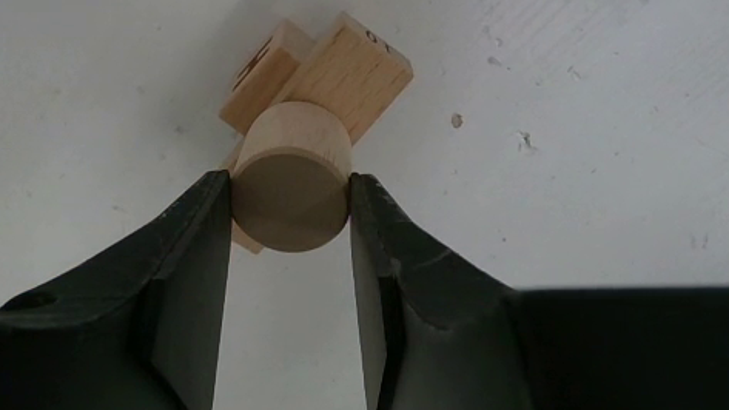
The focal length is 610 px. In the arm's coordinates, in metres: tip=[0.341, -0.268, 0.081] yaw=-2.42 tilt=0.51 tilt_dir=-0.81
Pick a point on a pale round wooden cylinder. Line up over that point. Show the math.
Pale round wooden cylinder: pixel (290, 174)
Spot straight below the gripper: (288, 185)
Gap right in the image ≈ 0.001 m
Gap up in the image ≈ 0.006 m
Image right, in the arm's axes = (cos(yaw), sin(yaw)) = (cos(-2.42), sin(-2.42)) = (-0.751, -0.661)
Image up, in the arm's axes = (-sin(yaw), cos(yaw)) = (0.661, -0.751)
Move = gap right · image right + gap up · image up = 0.001 · (-0.751, -0.661) + 0.006 · (0.661, -0.751) = (0.003, -0.005) m
Goal = tip + move = (0.341, -0.268) + (0.003, -0.005) = (0.344, -0.273) m
Length of the move = √(0.003² + (-0.005)²) = 0.006 m
Already lined up (within 0.02 m)? 0.006 < 0.02, so yes
